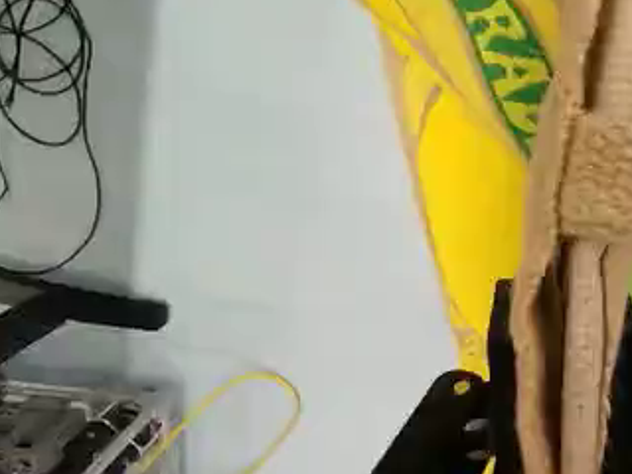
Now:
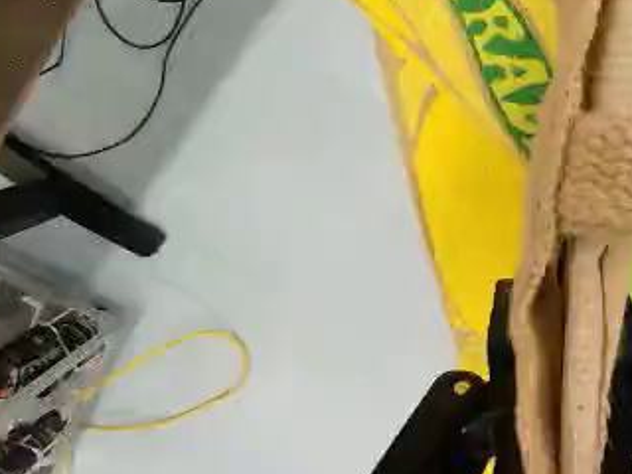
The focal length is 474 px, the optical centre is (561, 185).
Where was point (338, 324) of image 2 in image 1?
[356, 329]
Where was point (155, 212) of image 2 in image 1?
[150, 288]
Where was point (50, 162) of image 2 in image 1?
[41, 279]
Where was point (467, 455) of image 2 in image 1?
on the gripper
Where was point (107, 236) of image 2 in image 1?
[117, 324]
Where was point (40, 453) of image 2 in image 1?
out of view
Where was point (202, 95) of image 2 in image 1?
[133, 166]
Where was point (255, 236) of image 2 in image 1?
[243, 276]
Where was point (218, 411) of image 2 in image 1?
[291, 446]
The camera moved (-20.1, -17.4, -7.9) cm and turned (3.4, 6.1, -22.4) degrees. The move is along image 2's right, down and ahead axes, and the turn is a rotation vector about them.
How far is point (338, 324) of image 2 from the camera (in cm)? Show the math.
In image 1: (356, 329)
Lens distortion: small
With the camera's turn undone = (356, 329) rotated by (-3.4, -6.1, 22.4) degrees = (241, 262)
Parallax in x = 241 - 338 = -97 px
Pixels from centre = 241 - 561 = -320 px
Depth = (focal length × move right - pixels from centre × move ahead) / parallax = (474 × (-20.1) - (-320) × (-7.9)) / (-97) = (-9527.4 - 2528) / (-97) = -12055.4 / (-97) = 124.3 cm
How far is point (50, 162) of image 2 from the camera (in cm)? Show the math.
In image 1: (41, 279)
Lens distortion: too large to triangulate
Estimated depth ≈ 104.3 cm
